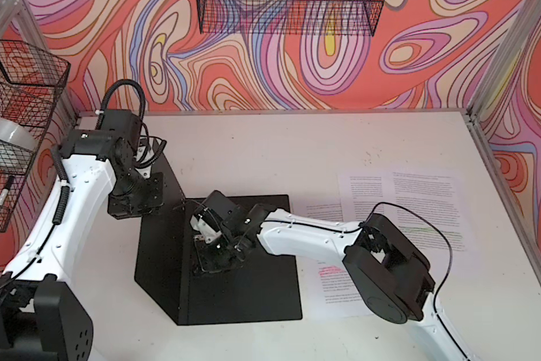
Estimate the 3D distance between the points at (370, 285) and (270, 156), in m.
0.634
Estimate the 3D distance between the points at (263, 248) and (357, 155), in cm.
53.4
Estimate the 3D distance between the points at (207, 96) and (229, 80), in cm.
8.5
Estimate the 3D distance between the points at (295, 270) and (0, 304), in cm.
60.3
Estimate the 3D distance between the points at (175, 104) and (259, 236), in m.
0.682
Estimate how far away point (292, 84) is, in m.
1.216
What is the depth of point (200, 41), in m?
1.105
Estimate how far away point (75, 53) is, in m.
1.114
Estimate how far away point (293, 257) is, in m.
0.692
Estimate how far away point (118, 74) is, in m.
1.174
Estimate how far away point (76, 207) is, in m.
0.502
